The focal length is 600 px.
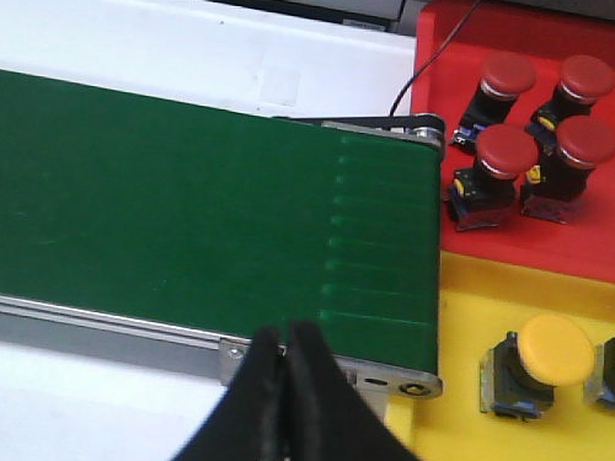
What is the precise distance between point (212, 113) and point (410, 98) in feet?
0.594

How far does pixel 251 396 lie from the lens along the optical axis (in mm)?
87

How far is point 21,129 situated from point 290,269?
18.3 centimetres

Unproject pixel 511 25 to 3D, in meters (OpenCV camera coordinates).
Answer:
(0.170, -0.172, 0.512)

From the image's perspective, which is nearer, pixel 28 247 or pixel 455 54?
pixel 28 247

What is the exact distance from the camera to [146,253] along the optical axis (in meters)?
0.322

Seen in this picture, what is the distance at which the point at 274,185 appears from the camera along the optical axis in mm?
354

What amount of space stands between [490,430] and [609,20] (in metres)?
0.342

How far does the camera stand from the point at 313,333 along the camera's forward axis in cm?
10.9

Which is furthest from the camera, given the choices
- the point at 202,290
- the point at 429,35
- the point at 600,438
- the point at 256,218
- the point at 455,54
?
the point at 455,54

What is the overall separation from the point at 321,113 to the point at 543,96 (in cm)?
18.8

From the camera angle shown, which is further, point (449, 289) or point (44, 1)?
point (44, 1)

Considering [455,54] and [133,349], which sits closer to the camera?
[133,349]

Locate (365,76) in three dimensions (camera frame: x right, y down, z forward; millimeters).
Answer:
(49, -129, 507)

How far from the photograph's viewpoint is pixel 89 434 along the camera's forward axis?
0.339m

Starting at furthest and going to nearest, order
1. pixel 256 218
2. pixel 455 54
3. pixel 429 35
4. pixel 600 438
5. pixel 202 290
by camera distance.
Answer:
1. pixel 455 54
2. pixel 429 35
3. pixel 600 438
4. pixel 256 218
5. pixel 202 290

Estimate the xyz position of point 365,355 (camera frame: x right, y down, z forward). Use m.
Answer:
(0.029, 0.062, 0.306)

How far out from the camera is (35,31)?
1.623 ft

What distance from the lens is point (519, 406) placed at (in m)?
0.342

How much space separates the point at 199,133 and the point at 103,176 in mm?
63

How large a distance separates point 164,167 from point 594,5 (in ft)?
1.181

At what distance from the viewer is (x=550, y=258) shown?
393 millimetres

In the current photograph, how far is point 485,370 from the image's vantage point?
1.210 feet
